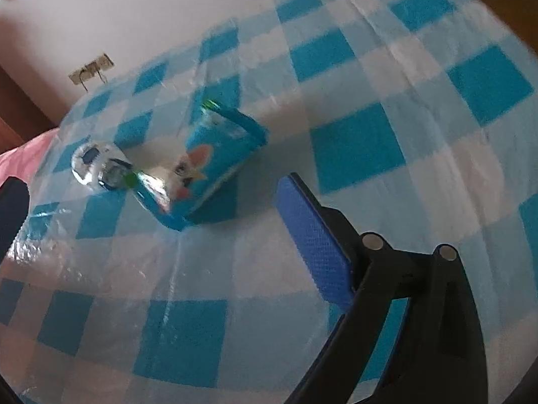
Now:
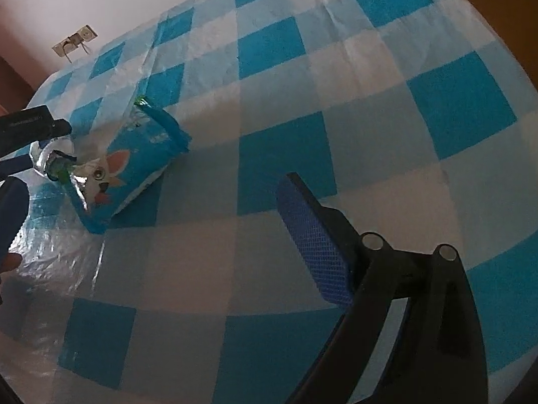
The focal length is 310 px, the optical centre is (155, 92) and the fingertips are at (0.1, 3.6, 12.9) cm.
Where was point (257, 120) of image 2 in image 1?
[323, 113]
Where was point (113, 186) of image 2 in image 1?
[196, 181]
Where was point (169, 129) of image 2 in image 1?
[246, 126]
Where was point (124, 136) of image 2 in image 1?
[202, 133]
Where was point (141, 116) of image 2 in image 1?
[216, 115]
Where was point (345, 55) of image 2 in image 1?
[391, 56]
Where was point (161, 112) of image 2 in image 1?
[234, 112]
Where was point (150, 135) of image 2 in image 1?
[229, 131]
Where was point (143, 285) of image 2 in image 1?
[234, 275]
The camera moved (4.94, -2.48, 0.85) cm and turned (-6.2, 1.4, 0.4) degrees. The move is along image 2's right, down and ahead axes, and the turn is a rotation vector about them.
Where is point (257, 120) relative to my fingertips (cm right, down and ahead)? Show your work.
Match in image 1: (323, 113)
Lens distortion: too large to triangulate
Depth ≈ 19.6 cm
Right of the camera ≈ 6.7 cm
Down from the camera ≈ 1.8 cm
From the fingertips = (right, down, depth) − fingertips = (6.7, 1.8, 19.6) − (0.1, 3.6, 12.9) = (6.6, -1.8, 6.7) cm
Between the fingers? no
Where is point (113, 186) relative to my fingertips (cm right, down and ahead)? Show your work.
Match in image 1: (196, 181)
Lens distortion: small
Without the rotation = (196, 181) rotated by (6.2, -1.4, -0.4) degrees = (188, 145)
Shift in x = 188 − 113 = 75 px
Pixels from centre = 188 − 155 = 33 px
Depth = (focal length × move right − pixels from centre × move ahead) ÷ shift = (310 × 4.94 − 33 × 0.85) ÷ 75 = (1531.4 − 28.05) ÷ 75 = 1503.35 ÷ 75 = 20.0 cm
Right of the camera ≈ -2.8 cm
Down from the camera ≈ 6.3 cm
From the fingertips = (right, down, depth) − fingertips = (-2.8, 6.3, 20.0) − (0.1, 3.6, 12.9) = (-2.9, 2.7, 7.1) cm
Between the fingers? no
